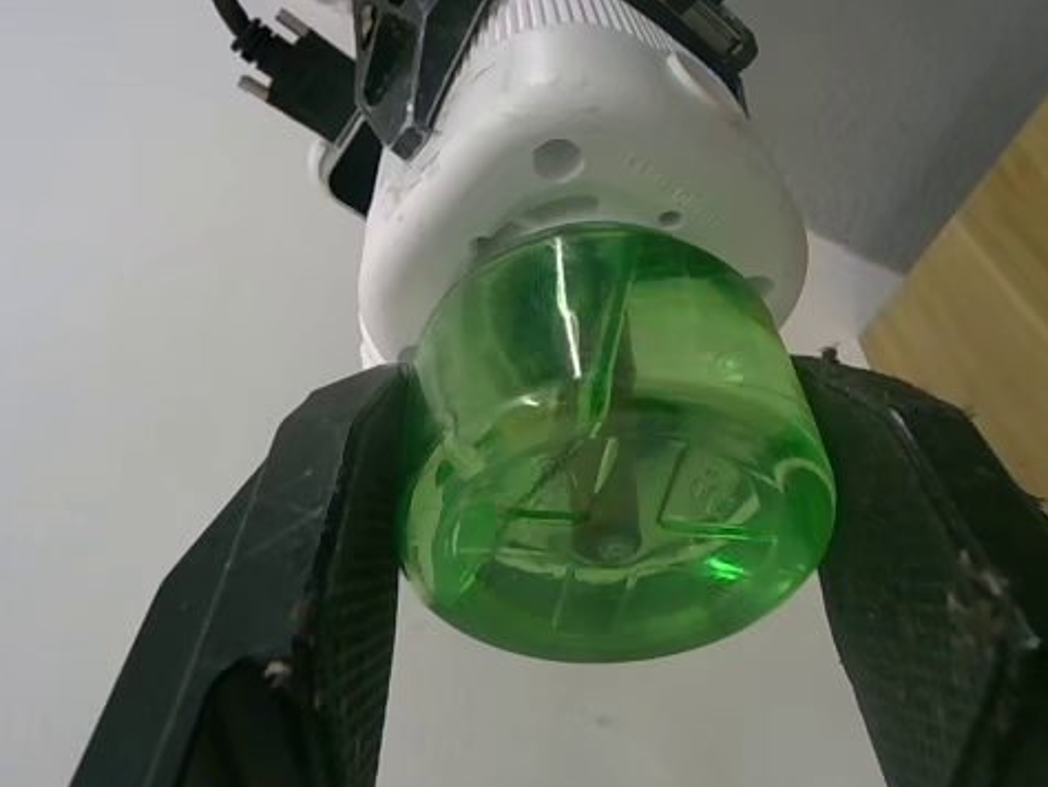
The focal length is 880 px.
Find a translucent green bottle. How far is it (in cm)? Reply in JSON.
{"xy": [622, 494], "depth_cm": 8.3}
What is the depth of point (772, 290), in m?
0.118
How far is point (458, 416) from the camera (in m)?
0.082
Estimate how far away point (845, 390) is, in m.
0.085
